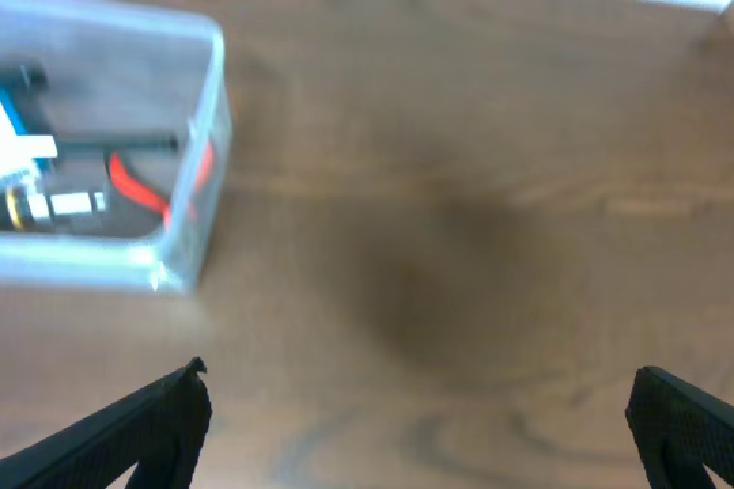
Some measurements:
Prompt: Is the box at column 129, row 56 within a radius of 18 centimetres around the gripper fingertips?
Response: no

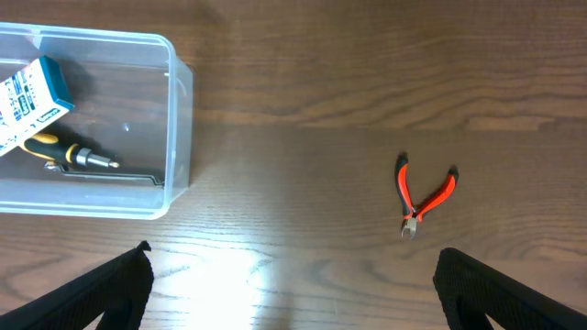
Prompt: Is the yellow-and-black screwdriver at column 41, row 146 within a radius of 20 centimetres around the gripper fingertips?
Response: no

